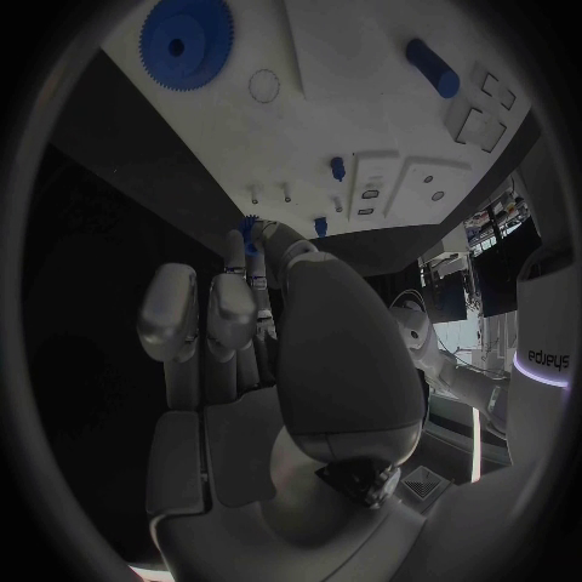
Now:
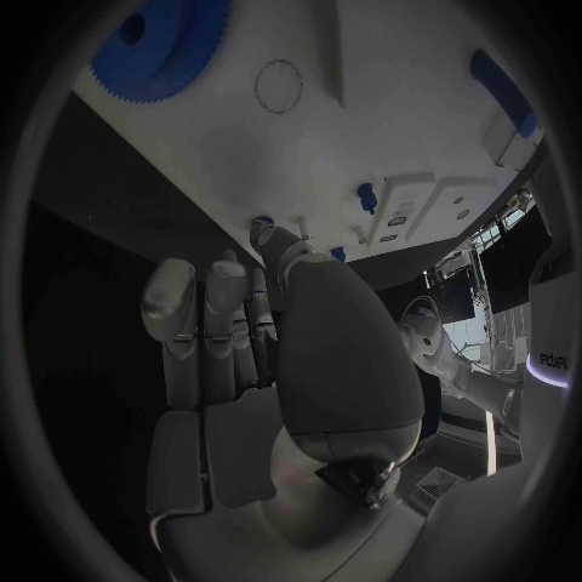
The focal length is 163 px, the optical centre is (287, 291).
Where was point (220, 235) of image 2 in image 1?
[219, 196]
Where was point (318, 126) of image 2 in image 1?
[293, 112]
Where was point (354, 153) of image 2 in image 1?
[323, 132]
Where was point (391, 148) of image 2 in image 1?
[353, 128]
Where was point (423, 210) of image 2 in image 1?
[395, 186]
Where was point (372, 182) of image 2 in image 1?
[343, 157]
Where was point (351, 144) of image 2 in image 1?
[319, 125]
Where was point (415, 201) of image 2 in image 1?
[384, 176]
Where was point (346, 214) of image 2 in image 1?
[323, 184]
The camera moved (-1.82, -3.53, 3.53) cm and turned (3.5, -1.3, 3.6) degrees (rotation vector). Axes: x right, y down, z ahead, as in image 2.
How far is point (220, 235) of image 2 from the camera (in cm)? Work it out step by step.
In image 1: (219, 196)
Lens distortion: too large to triangulate
Depth: about 16.8 cm
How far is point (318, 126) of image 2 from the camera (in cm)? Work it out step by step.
In image 1: (293, 112)
Lens distortion: too large to triangulate
Depth: about 7.6 cm
